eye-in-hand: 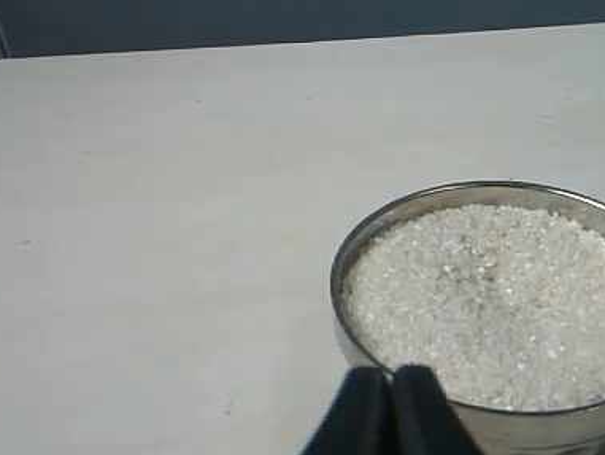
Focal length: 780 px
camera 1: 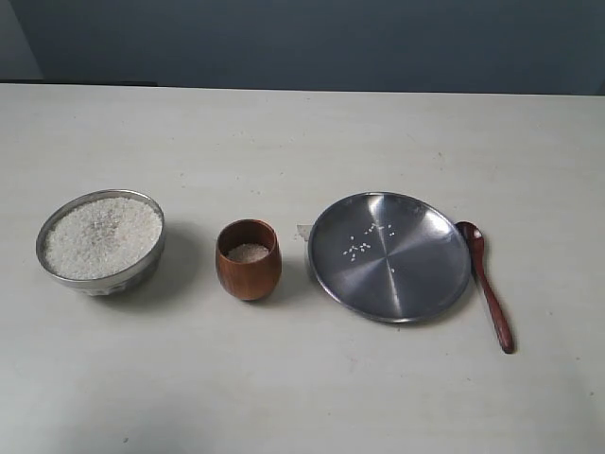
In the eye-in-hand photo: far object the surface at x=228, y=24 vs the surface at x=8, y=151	surface at x=228, y=24
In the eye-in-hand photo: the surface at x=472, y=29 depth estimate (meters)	0.928
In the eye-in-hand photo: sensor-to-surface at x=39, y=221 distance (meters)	0.478
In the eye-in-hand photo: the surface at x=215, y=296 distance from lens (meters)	0.407
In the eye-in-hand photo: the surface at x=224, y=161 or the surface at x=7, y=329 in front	surface at x=7, y=329
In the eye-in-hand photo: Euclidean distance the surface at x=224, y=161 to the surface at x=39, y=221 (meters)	0.118
